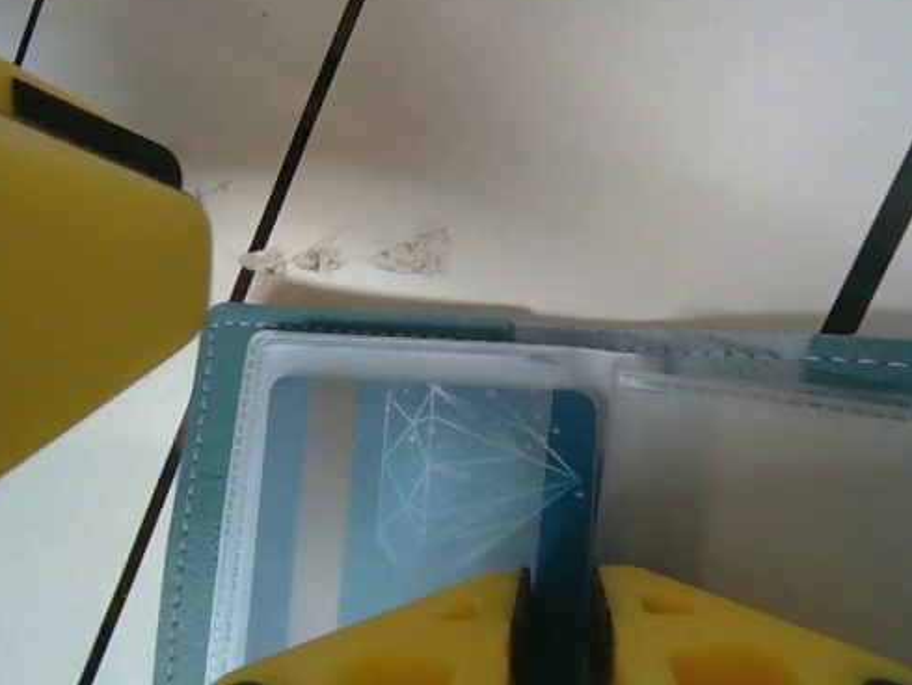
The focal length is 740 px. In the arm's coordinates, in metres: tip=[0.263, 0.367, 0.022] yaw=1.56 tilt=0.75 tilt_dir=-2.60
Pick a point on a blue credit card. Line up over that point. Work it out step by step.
Blue credit card: pixel (434, 479)
Going straight down, the gripper lands at: (561, 608)
Gap right in the picture ≈ -0.019 m
Gap up in the picture ≈ 0.016 m
Picture right, in the arm's axes = (cos(yaw), sin(yaw)) = (cos(1.56), sin(1.56)) = (0.011, 1.000)
Picture up, in the arm's axes = (-sin(yaw), cos(yaw)) = (-1.000, 0.011)
Move = gap right · picture right + gap up · picture up = -0.019 · (0.011, 1.000) + 0.016 · (-1.000, 0.011) = (-0.016, -0.019) m
Target = tip + move = (0.263, 0.367) + (-0.016, -0.019) = (0.247, 0.348) m
Distance to move = √((-0.016)² + (-0.019)²) = 0.025 m
Already lined up (within 0.02 m)? 0.025 ≥ 0.02, so no
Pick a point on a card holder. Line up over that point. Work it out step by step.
Card holder: pixel (211, 497)
Going straight down, the gripper lands at: (561, 608)
Gap right in the picture ≈ -0.063 m
Gap up in the picture ≈ 0.012 m
Picture right, in the arm's axes = (cos(yaw), sin(yaw)) = (cos(1.56), sin(1.56)) = (0.011, 1.000)
Picture up, in the arm's axes = (-sin(yaw), cos(yaw)) = (-1.000, 0.011)
Move = gap right · picture right + gap up · picture up = -0.063 · (0.011, 1.000) + 0.012 · (-1.000, 0.011) = (-0.013, -0.063) m
Target = tip + move = (0.263, 0.367) + (-0.013, -0.063) = (0.250, 0.304) m
Distance to move = √((-0.013)² + (-0.063)²) = 0.064 m
Already lined up (within 0.02 m)? 0.064 ≥ 0.02, so no
